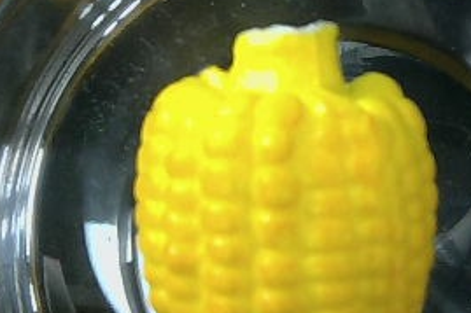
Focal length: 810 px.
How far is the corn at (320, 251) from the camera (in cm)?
14.3
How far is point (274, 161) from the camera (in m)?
0.13
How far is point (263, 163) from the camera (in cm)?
13.3
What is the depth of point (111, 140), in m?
0.26
